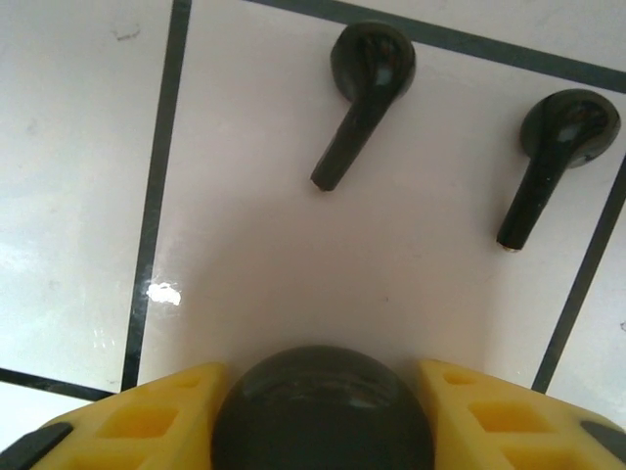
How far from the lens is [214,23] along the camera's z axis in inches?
3.07

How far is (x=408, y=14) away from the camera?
77 millimetres

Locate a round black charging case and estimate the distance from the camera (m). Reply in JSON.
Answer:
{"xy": [323, 397], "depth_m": 0.075}

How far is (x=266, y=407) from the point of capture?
76 mm

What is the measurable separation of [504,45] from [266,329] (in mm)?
80

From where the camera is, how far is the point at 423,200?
3.35 inches

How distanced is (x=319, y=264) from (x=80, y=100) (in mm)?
63

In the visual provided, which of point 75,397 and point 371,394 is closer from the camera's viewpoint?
point 371,394

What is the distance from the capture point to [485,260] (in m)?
0.088

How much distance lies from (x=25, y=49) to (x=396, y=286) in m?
0.095

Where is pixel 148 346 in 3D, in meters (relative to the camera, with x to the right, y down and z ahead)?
(-0.041, 0.026, 0.095)

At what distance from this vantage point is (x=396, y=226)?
0.086m

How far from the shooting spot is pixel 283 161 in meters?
0.084

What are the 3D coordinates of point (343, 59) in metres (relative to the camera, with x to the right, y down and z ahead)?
(0.006, -0.035, 0.074)

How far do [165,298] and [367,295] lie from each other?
0.157 ft

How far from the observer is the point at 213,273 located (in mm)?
90

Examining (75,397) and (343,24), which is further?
(75,397)
